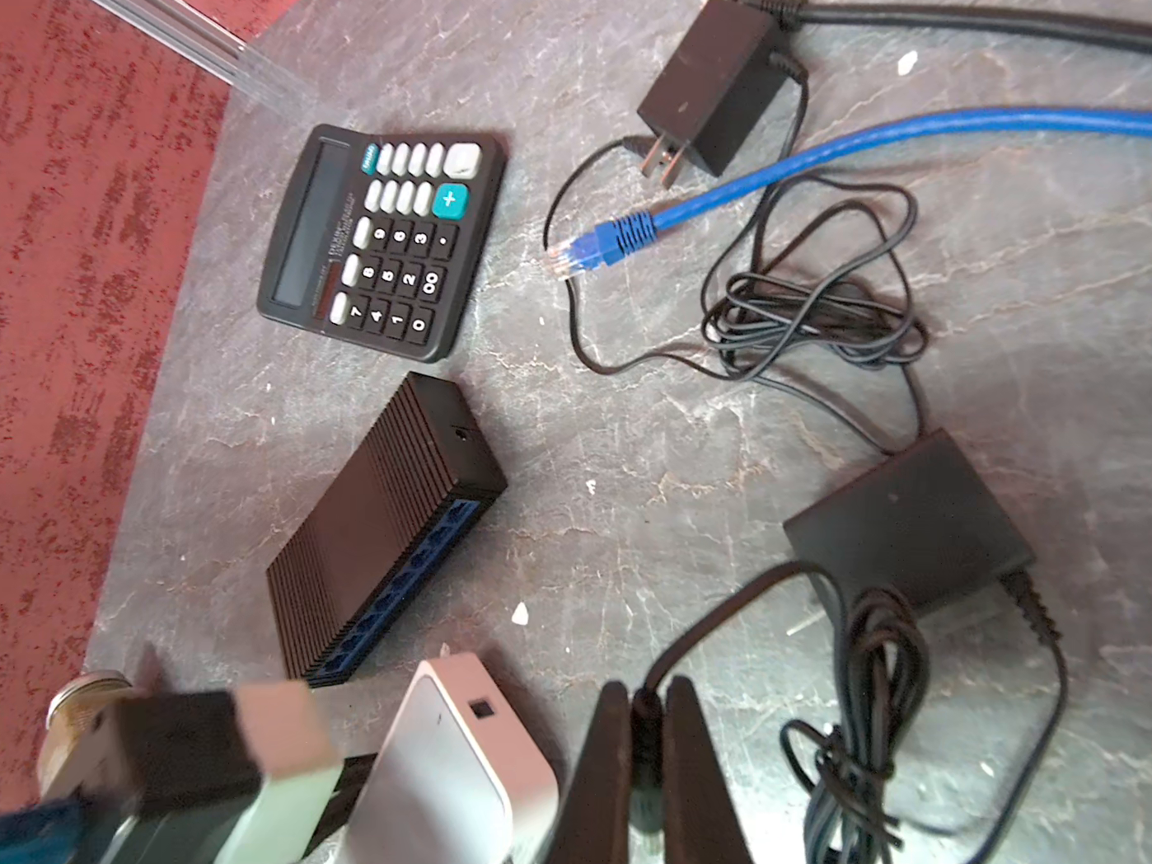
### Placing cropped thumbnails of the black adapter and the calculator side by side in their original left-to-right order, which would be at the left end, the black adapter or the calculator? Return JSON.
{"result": "the calculator"}

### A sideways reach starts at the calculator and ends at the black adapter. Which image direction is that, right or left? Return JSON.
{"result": "right"}

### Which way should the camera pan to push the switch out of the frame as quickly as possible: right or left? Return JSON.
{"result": "right"}

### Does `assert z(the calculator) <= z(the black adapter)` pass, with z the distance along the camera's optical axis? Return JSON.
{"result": "no"}

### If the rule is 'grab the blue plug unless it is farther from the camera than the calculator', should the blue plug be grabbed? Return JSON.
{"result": "yes"}

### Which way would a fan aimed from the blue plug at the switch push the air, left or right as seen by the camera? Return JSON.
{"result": "left"}

